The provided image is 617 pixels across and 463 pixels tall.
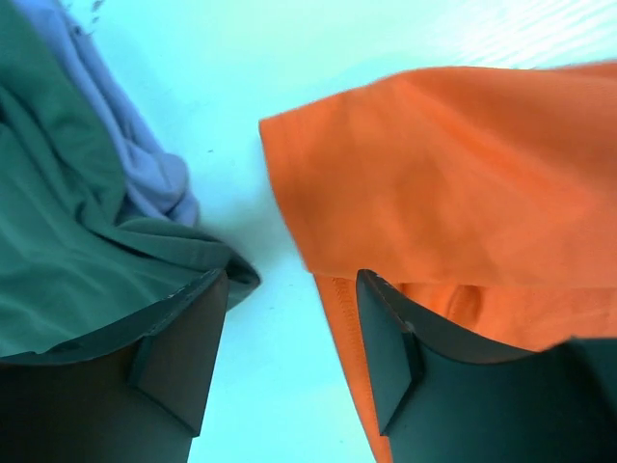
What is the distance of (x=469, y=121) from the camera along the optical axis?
0.549 ft

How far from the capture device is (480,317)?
0.20m

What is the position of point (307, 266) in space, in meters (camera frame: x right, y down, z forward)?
(0.003, 0.017, 0.214)

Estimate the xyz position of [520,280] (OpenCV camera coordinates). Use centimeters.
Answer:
(10.4, 2.0, 17.7)

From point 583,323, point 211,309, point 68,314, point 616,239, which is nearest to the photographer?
point 211,309

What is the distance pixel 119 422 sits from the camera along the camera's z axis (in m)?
0.07

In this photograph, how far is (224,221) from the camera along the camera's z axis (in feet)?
0.74

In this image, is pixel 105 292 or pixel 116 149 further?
pixel 105 292

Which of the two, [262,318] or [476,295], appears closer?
[476,295]

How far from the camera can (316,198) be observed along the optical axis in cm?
19.9

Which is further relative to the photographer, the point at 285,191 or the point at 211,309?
the point at 285,191

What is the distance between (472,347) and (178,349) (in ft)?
0.23

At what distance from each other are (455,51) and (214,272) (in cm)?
14.7

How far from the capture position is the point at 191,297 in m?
0.11

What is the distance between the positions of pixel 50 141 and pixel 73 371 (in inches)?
6.24

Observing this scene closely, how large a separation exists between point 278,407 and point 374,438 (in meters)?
0.07

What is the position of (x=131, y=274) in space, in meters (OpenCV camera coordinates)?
(-0.083, 0.018, 0.184)

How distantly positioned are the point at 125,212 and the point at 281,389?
15.1 centimetres

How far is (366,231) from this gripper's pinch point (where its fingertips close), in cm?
6.2

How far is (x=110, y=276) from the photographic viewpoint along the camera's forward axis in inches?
7.63

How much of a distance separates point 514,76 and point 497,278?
0.09 metres

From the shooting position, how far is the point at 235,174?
0.21 meters

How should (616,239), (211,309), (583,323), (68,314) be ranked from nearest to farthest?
(211,309) < (616,239) < (583,323) < (68,314)

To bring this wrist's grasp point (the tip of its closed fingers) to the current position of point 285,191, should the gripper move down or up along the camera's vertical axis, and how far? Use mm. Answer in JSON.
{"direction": "up", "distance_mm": 41}

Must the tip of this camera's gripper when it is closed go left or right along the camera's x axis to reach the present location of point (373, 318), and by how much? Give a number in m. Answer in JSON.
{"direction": "right", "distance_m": 0.027}

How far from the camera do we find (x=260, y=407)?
0.26 metres

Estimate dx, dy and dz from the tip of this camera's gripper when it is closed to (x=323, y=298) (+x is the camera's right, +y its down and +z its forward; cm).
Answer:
(1.8, 1.9, 7.1)
